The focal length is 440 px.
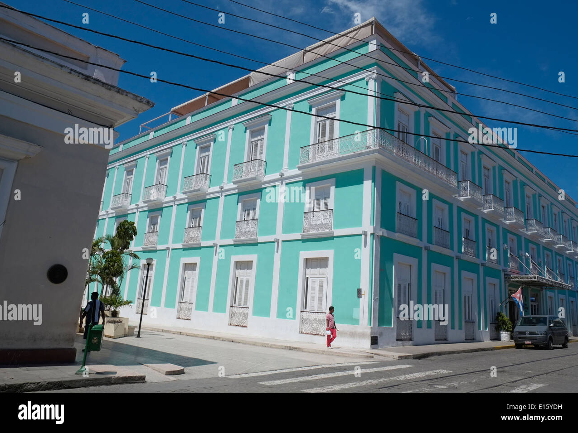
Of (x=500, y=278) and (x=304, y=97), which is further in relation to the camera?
(x=500, y=278)

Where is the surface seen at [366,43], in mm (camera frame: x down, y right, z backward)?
(-6988, 3141, -17695)

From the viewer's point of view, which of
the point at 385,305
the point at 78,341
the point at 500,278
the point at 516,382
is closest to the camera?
the point at 516,382

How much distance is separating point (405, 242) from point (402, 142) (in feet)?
13.3

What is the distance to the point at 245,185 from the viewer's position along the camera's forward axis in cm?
2111

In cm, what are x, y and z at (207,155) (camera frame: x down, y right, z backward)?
(-338, -446, -2418)

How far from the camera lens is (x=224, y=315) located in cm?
2032

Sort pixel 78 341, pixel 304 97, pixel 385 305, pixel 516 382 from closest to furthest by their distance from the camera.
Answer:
pixel 516 382 < pixel 78 341 < pixel 385 305 < pixel 304 97

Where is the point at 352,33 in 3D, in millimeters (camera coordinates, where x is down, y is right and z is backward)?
(-8042, 2763, -19258)

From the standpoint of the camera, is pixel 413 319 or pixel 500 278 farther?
pixel 500 278

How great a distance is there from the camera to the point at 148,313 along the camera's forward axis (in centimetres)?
2430

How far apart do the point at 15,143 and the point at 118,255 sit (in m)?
9.76

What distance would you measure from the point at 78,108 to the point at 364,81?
38.5 ft

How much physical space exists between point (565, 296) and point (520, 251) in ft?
29.3

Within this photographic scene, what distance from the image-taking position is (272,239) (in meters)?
19.3

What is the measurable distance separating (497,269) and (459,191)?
20.8 ft

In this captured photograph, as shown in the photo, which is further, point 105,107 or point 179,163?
point 179,163

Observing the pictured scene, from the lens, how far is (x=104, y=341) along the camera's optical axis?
13.7m

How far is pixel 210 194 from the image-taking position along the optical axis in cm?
2298

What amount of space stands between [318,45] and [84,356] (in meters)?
17.5

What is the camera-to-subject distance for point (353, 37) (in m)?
18.6

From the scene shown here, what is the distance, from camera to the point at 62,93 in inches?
349

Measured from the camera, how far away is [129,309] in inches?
1017
